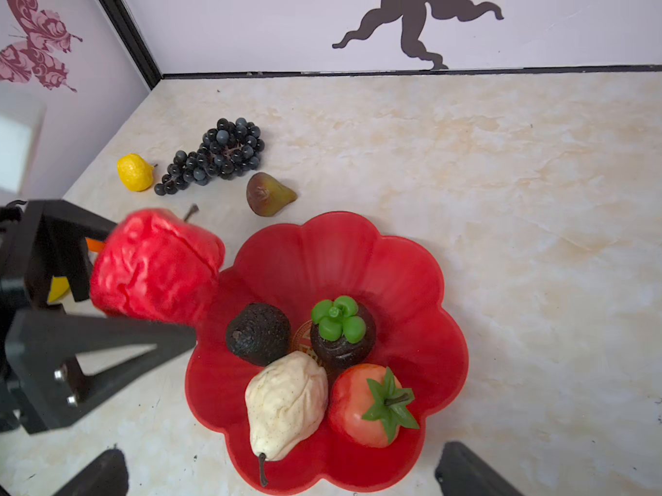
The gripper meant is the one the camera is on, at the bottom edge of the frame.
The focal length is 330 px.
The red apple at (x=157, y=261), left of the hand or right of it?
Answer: left
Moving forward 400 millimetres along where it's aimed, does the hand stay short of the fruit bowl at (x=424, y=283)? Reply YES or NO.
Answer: NO
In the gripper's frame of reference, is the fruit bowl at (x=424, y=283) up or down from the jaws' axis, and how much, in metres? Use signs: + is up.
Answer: -0.050
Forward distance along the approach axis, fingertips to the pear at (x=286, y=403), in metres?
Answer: 0.129
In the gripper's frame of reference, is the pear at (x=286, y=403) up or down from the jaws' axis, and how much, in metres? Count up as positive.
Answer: -0.110
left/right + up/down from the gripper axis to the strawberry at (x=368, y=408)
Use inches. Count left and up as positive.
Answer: -2.4, -4.0
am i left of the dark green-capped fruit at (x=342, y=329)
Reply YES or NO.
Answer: YES
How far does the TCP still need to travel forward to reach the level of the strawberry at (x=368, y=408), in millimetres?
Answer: 115
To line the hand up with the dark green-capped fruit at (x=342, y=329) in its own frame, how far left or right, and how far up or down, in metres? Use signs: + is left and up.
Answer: -0.049, -0.077
